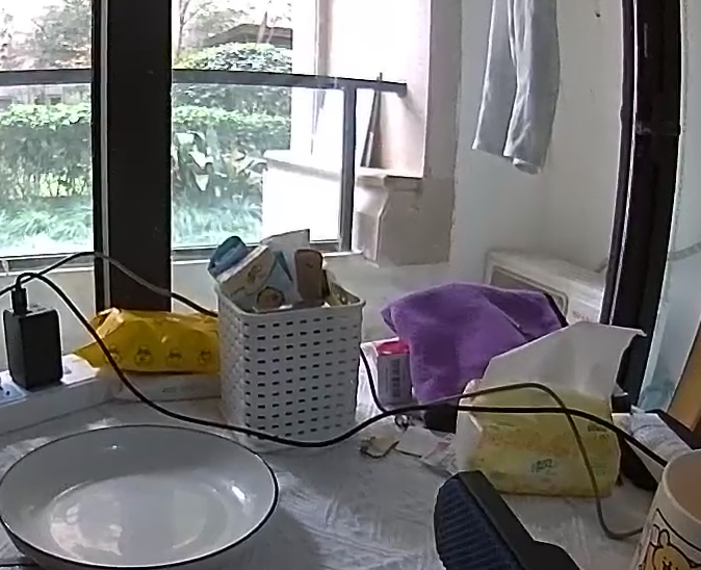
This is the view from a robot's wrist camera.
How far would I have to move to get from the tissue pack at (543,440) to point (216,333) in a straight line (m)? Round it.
It's about 0.30 m.
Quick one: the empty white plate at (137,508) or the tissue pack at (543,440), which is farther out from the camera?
The farther one is the tissue pack.
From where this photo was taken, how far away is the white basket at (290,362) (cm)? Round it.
Close to 48 cm.
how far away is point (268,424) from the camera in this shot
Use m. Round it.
That's 0.48 m.
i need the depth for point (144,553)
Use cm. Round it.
Its depth is about 34 cm.
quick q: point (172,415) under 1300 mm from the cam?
yes
